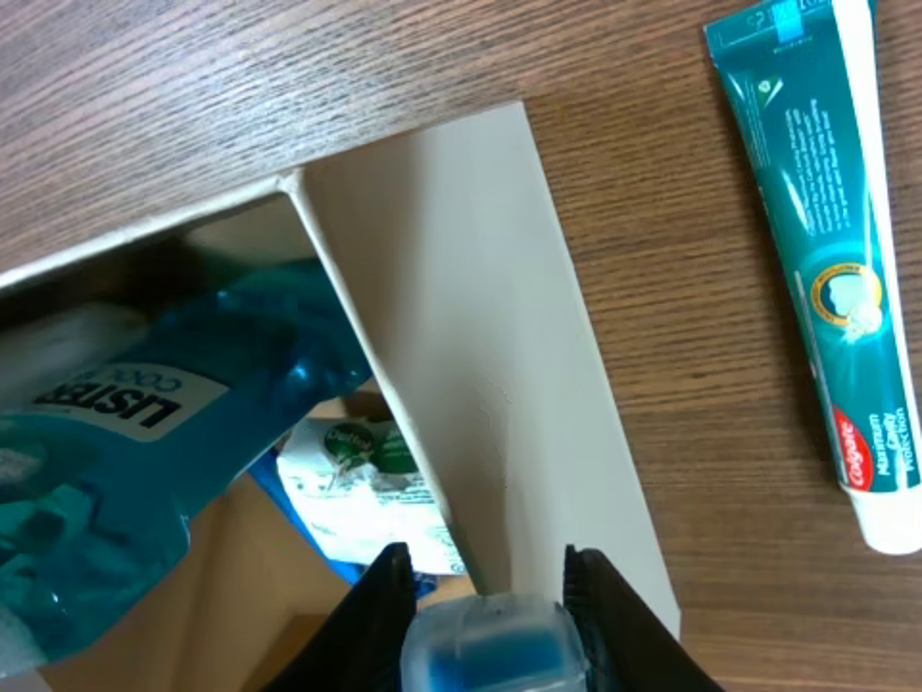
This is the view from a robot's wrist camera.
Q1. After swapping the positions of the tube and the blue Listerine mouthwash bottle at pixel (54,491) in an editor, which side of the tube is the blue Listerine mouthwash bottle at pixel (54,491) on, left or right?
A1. right

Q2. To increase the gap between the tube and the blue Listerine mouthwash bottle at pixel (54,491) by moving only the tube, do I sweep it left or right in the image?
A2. right

